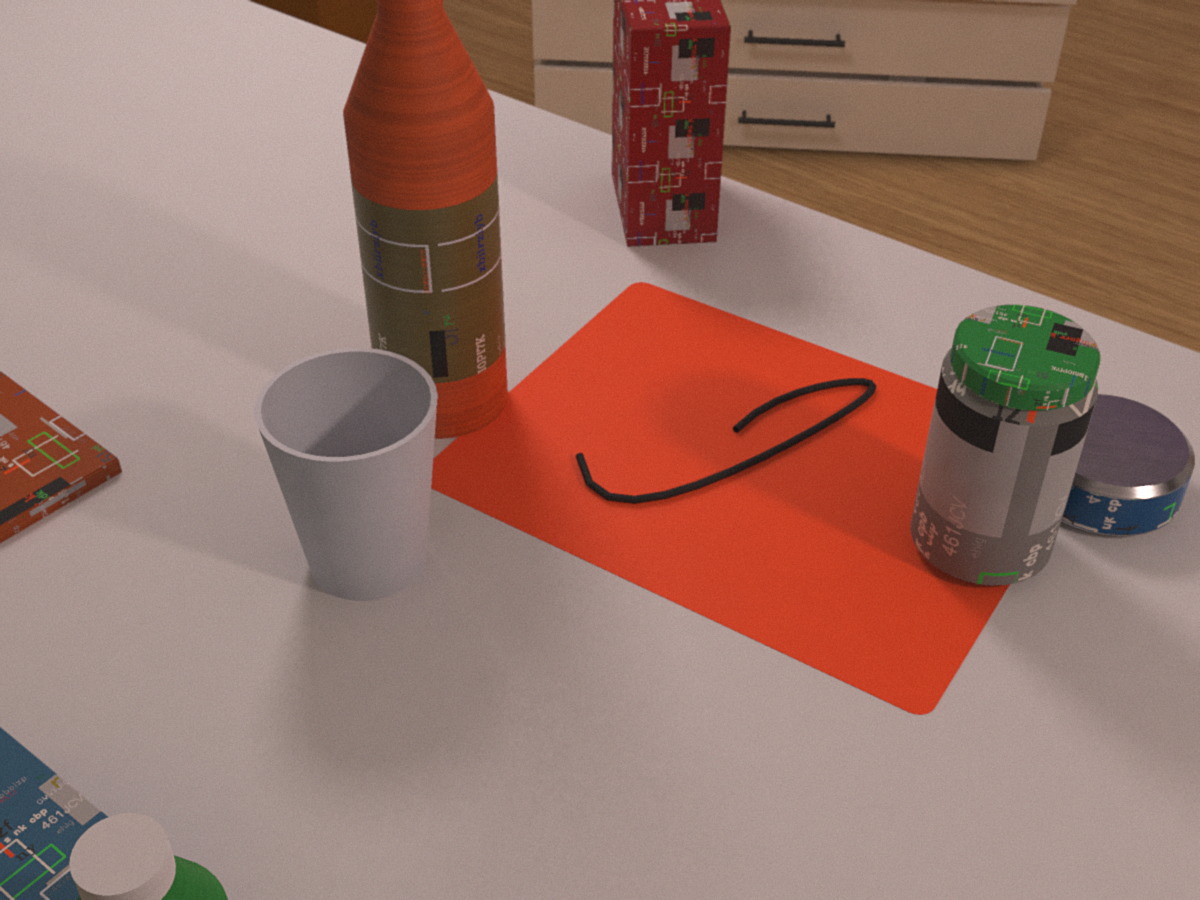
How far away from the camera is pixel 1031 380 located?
65.5 centimetres

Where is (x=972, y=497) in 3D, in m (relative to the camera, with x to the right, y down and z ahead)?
(0.179, 0.023, 0.699)

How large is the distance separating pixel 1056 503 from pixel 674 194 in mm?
360

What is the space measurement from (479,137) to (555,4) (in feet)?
5.770

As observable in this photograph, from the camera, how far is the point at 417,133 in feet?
2.300

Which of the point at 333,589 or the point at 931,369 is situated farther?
the point at 931,369

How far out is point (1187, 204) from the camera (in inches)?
94.79

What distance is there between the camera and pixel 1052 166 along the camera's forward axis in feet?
8.206

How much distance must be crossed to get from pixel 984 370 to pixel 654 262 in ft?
1.129

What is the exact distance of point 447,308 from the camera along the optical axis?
767 mm

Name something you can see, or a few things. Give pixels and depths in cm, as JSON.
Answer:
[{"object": "can", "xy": [1129, 470], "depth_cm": 75.3}]

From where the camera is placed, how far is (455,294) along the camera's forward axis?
0.763m

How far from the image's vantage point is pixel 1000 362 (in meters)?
0.665

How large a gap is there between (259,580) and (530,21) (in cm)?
238.7

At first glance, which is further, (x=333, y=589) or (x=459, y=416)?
(x=459, y=416)

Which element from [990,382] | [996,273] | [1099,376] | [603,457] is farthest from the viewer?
[996,273]

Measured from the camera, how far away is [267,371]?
2.859 feet

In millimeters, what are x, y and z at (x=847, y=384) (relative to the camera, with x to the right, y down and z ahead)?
(147, -39, 860)
